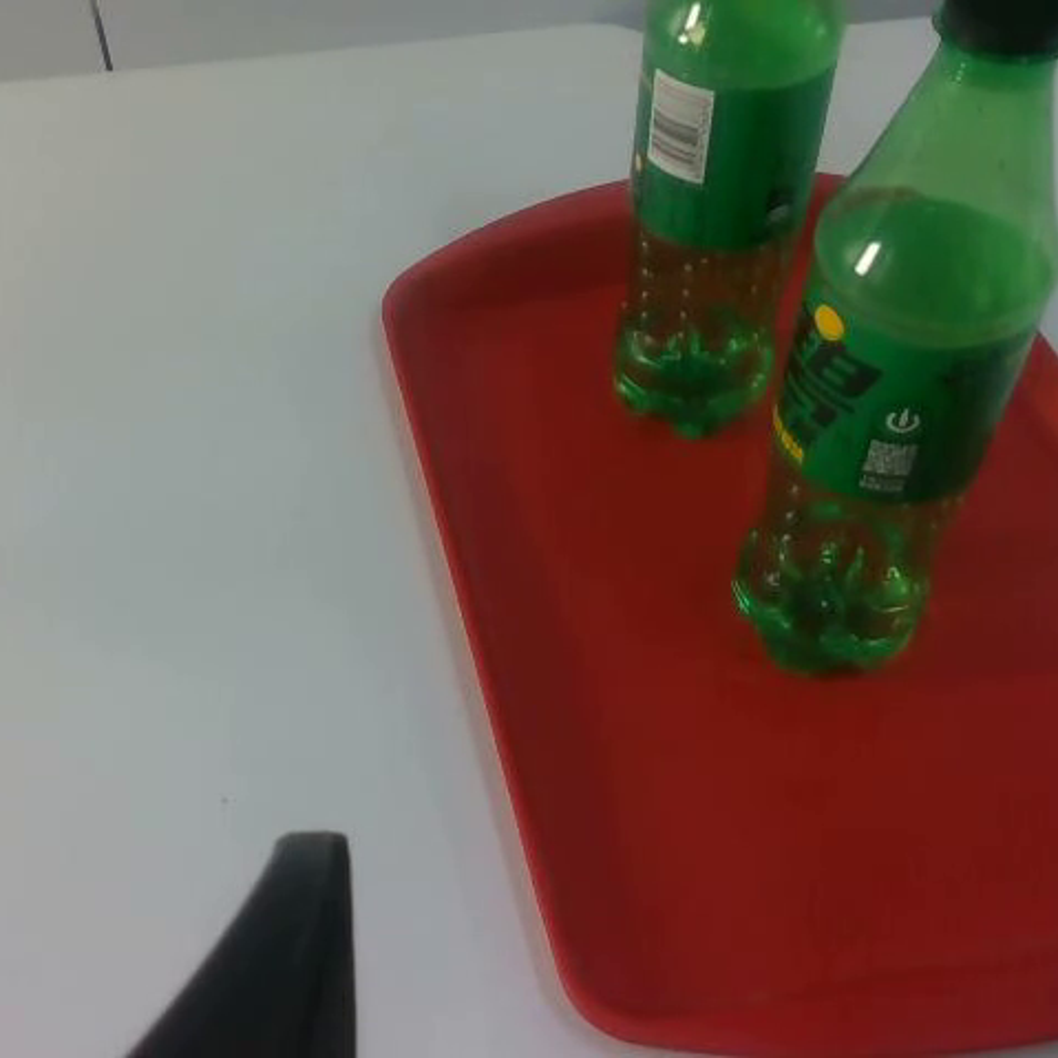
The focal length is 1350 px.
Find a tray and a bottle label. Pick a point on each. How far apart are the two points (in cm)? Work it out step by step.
Tray: at (783, 864), depth ≈ 42.0 cm
Bottle label: at (723, 162), depth ≈ 43.6 cm
Difference in the image plane ≈ 22.2 cm
Depth difference = 43.6 - 42.0 = 1.6 cm
Distance = √(difference in the image plane² + depth difference²) = √(22.2² + 1.6²) = 22.3 cm
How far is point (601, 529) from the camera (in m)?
0.510
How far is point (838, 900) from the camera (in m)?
0.412
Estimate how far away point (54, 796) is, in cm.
44.8
